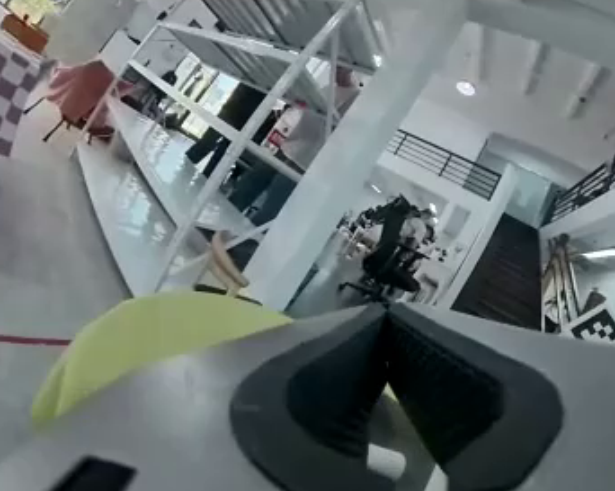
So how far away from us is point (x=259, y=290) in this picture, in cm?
147.8 centimetres
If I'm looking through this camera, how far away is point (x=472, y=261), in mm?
2628 millimetres
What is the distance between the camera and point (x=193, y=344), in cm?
43.3 centimetres
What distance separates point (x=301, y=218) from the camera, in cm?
140.5 centimetres
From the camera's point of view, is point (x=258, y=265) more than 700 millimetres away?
yes
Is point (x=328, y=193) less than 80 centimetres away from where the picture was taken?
no
